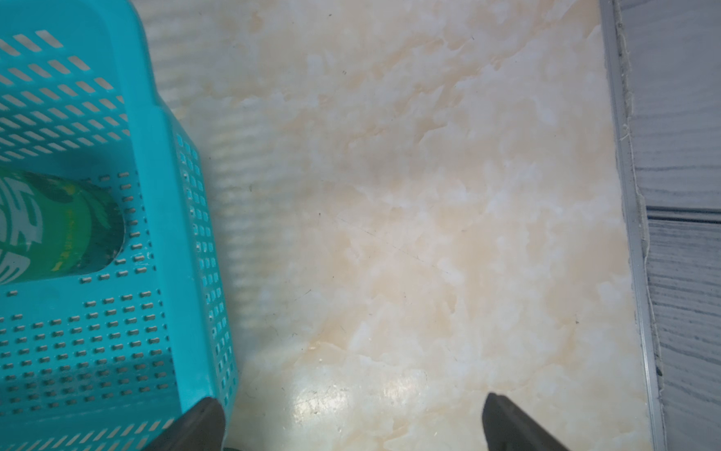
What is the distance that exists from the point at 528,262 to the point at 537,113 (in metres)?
0.109

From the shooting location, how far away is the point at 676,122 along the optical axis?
0.762ft

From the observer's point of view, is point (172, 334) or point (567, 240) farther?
point (567, 240)

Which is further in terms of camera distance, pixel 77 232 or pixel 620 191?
pixel 620 191

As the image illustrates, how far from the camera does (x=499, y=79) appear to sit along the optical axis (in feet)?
0.733

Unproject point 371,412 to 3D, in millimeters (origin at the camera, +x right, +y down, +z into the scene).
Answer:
(8, 143, 217)

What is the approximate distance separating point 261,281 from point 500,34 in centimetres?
26.0

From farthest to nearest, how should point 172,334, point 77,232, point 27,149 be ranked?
point 27,149, point 77,232, point 172,334

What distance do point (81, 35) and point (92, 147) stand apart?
0.373ft

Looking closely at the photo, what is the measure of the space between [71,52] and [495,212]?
0.891 ft

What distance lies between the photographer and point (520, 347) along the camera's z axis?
0.722 feet

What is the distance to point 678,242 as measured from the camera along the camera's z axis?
24.3cm

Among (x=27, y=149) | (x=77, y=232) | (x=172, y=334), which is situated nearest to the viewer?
(x=172, y=334)

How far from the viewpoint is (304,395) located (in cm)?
21.6

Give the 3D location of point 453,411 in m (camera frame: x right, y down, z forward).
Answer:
(0.076, 0.142, 0.218)

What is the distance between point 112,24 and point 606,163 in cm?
31.6

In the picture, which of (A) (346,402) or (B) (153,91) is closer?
(B) (153,91)

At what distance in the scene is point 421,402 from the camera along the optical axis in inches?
8.57

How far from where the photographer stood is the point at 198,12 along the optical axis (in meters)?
0.220

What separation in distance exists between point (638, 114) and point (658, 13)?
0.068 meters

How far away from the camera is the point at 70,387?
8.30 inches

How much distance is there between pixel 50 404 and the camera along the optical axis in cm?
21.0

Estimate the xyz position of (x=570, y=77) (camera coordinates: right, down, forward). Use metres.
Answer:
(0.163, -0.106, 0.225)
